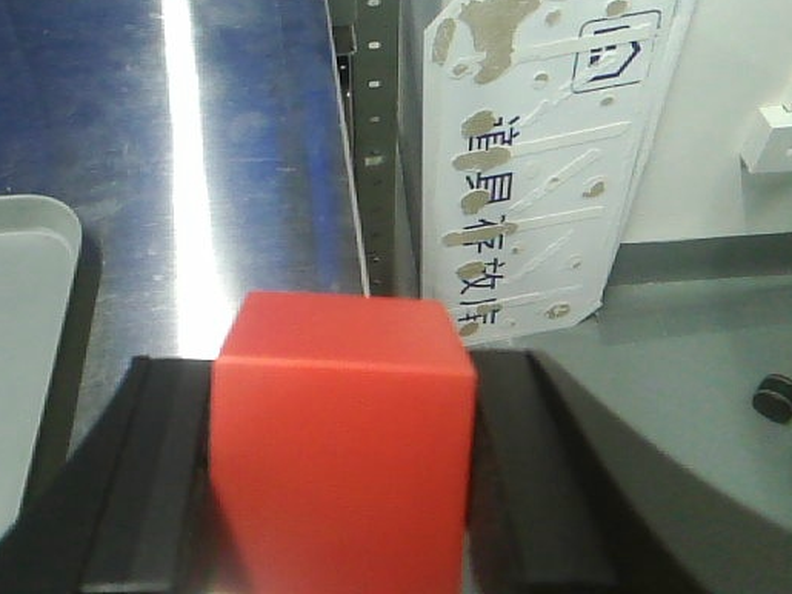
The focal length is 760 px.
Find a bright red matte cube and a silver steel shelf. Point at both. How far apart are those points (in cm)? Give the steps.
Bright red matte cube: pixel (343, 416), depth ≈ 9.6 cm
Silver steel shelf: pixel (374, 39), depth ≈ 75.0 cm
Gap across the image ≈ 18.8 cm
Depth gap = 75.0 − 9.6 = 65.4 cm
Total distance = √(gap across the image² + depth gap²) = √(18.8² + 65.4²) = 68.0 cm
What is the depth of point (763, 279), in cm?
132.7
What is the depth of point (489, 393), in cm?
10.2
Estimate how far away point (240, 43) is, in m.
0.478
